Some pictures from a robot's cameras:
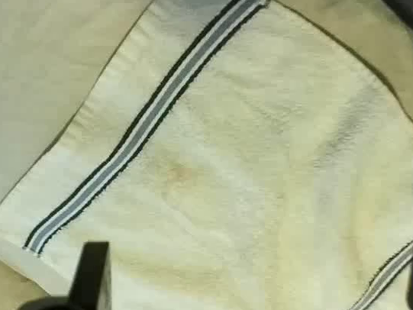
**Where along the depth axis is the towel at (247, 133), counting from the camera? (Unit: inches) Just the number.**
15.3

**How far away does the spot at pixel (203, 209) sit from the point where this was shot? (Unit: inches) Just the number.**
16.6

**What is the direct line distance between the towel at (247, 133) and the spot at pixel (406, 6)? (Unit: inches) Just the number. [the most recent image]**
5.0

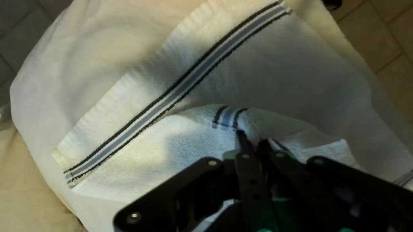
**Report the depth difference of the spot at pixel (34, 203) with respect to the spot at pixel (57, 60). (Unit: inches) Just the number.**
2.6

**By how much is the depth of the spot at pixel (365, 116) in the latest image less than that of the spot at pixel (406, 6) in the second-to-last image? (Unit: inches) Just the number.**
5.8

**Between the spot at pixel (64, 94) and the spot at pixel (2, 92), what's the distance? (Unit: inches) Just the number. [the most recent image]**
51.1

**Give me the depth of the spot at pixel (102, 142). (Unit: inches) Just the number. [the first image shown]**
15.7

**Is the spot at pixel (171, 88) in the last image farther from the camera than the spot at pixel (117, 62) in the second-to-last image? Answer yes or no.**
No.

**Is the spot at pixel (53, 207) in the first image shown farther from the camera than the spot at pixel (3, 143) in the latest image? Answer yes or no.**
Yes.

